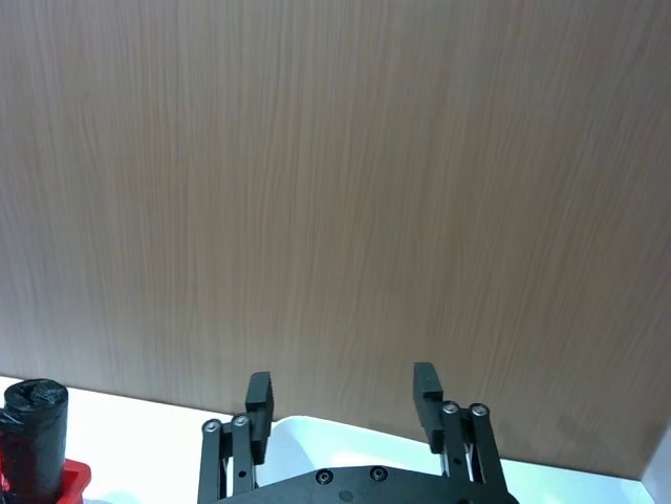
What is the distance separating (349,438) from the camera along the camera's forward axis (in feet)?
1.264

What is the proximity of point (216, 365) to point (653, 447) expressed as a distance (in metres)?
0.539

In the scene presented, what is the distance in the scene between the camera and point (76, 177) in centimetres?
44.5

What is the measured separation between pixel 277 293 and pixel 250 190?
0.120 m

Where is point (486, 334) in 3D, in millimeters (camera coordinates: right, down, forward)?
(171, 91, 460)

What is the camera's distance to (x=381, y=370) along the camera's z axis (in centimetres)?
49.4

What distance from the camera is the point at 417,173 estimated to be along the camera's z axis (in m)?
0.403

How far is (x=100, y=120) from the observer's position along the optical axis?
419 millimetres

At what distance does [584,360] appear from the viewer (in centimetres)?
45.8

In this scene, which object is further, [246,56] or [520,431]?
[520,431]

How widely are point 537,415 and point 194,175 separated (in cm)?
48.2

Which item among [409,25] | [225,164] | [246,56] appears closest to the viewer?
[409,25]

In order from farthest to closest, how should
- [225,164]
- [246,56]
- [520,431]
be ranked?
[520,431] → [225,164] → [246,56]

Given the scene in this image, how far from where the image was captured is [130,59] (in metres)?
0.393

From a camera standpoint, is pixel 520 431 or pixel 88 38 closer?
pixel 88 38

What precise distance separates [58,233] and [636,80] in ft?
1.983

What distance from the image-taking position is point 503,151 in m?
0.386

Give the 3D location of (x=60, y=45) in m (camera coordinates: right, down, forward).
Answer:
(-0.265, -0.200, 0.396)

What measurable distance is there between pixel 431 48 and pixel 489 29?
0.162 ft

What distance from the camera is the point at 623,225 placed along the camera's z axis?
15.68 inches

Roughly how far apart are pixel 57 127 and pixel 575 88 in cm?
50.5

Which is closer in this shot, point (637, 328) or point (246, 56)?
point (246, 56)

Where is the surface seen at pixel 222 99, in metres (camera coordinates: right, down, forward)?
(-0.107, -0.148, 0.398)
